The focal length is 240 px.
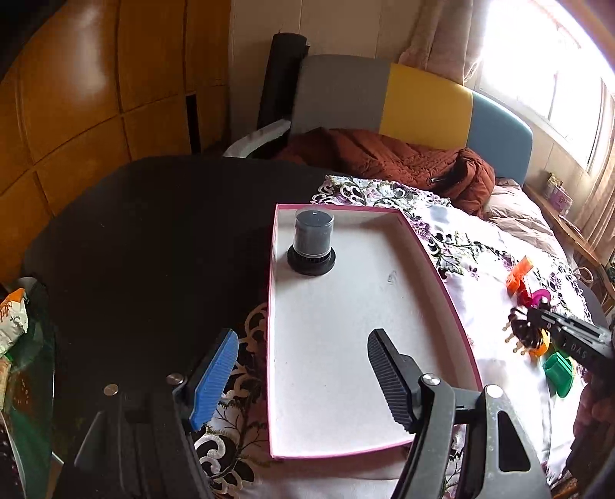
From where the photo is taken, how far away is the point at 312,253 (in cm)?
26.1

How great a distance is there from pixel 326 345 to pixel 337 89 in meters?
0.998

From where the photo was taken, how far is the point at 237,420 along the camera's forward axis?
0.161 m

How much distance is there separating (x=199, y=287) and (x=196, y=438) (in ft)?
0.552

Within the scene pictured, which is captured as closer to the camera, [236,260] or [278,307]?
[278,307]

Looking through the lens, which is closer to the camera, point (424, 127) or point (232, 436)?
point (232, 436)

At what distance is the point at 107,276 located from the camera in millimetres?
256

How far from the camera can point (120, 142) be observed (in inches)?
23.18

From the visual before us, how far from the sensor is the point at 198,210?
36.6 cm

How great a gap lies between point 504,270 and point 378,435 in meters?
0.377

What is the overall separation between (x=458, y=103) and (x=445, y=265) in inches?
33.96

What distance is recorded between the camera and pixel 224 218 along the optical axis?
1.159 feet

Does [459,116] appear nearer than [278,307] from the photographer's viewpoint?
No

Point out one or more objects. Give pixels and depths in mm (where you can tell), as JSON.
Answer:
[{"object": "pink-rimmed white tray", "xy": [365, 320], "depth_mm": 236}, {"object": "dark capped jar", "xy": [311, 242], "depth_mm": 251}, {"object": "dark brown scalloped clip", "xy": [522, 332]}]

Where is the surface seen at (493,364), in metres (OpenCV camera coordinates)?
(0.230, 0.115, 0.197)

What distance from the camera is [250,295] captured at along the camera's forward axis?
0.256m

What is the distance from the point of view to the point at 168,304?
0.238 metres

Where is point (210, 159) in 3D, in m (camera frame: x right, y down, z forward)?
(-0.237, -0.281, 0.532)
